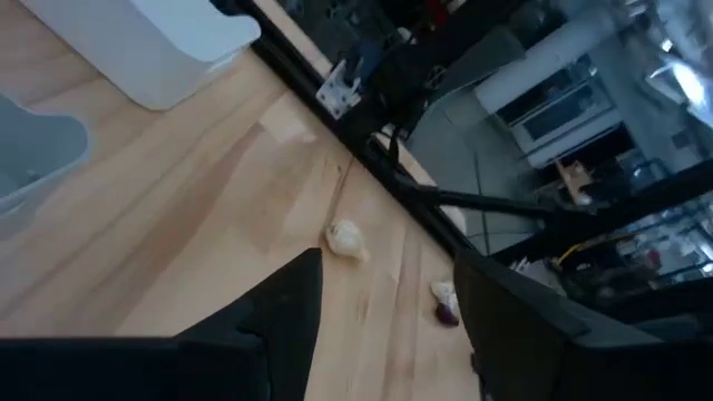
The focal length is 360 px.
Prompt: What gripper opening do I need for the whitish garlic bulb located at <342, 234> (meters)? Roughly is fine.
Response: 0.04

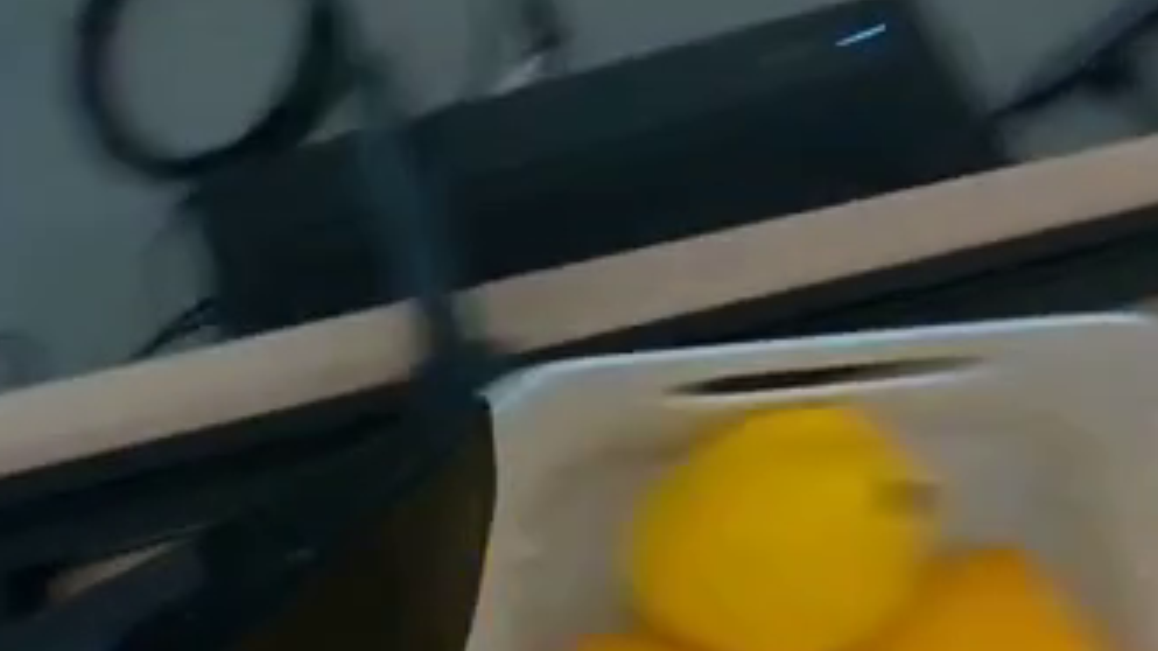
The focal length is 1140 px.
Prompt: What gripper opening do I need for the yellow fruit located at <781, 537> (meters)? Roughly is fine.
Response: 0.05

